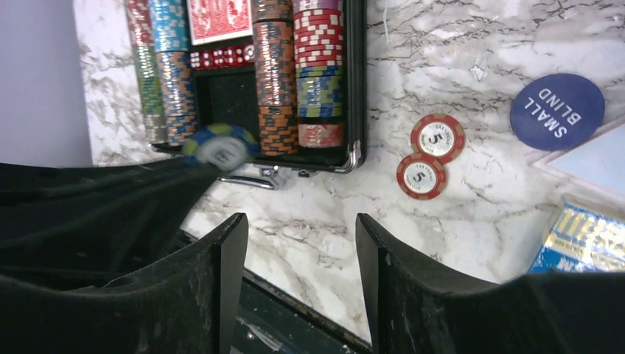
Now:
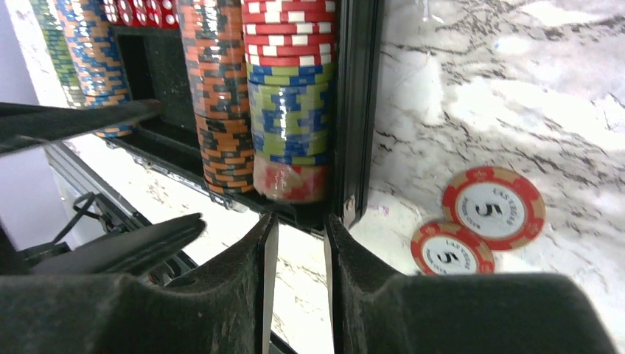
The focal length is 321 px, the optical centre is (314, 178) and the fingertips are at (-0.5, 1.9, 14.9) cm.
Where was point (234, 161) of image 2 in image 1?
[283, 132]
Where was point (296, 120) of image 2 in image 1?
[326, 94]
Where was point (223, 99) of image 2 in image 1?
[280, 94]
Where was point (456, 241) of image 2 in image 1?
[422, 162]
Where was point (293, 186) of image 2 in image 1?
[324, 137]
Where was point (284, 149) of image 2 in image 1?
[319, 112]
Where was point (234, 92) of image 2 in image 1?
[285, 90]
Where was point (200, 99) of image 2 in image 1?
[265, 95]
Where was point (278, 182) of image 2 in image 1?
[314, 136]
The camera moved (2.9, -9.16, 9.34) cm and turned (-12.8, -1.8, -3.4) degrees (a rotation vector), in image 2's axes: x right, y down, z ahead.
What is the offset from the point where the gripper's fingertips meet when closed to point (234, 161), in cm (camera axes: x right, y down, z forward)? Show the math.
Match in image 1: (283, 132)
Lens distortion: small
Without the rotation = (283, 132) rotated by (12.8, 1.8, 3.4) degrees = (297, 54)
Parallax in y = 54 - 161 = -107 px
Pixels from centre = 54 - 178 = -124 px
Depth = (focal length * move down - pixels from centre * move ahead) / parallax = (321 * (-9.16) - (-124) * 9.34) / (-107) = (-2940.36 - (-1158.16)) / (-107) = -1782.2 / (-107) = 16.7 cm
Right of the camera = (x - centre x) * depth / focal length = (234 - 314) * 16.7 / 321 = -4.2 cm
Down from the camera = (y - centre y) * depth / focal length = (161 - 178) * 16.7 / 321 = -0.9 cm
From the fingertips = (right, down, depth) - fingertips = (-4.2, -0.9, 16.7) - (-0.5, 1.9, 14.9) = (-3.7, -2.8, 1.8) cm
Between the fingers? no
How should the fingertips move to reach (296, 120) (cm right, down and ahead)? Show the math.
Match in image 1: (326, 94)
Lens distortion: small
Without the rotation = (326, 94) rotated by (12.8, 1.8, 3.4) degrees = (345, 12)
Parallax in y = 12 - 120 = -108 px
Pixels from centre = 12 - 178 = -166 px
Depth = (focal length * move down - pixels from centre * move ahead) / parallax = (321 * (-9.16) - (-166) * 9.34) / (-108) = (-2940.36 - (-1550.44)) / (-108) = -1389.92 / (-108) = 12.9 cm
Right of the camera = (x - centre x) * depth / focal length = (296 - 314) * 12.9 / 321 = -0.7 cm
Down from the camera = (y - centre y) * depth / focal length = (120 - 178) * 12.9 / 321 = -2.3 cm
From the fingertips = (right, down, depth) - fingertips = (-0.7, -2.3, 12.9) - (-0.5, 1.9, 14.9) = (-0.2, -4.2, -2.0) cm
Between the fingers? no
